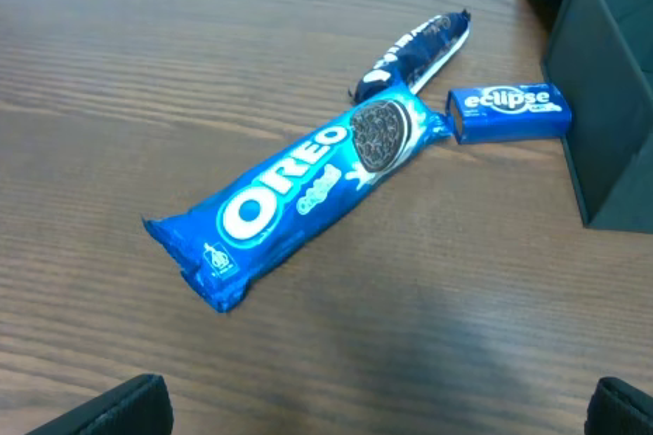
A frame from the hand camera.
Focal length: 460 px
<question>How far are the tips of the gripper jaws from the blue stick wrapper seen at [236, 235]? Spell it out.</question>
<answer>fourteen centimetres</answer>
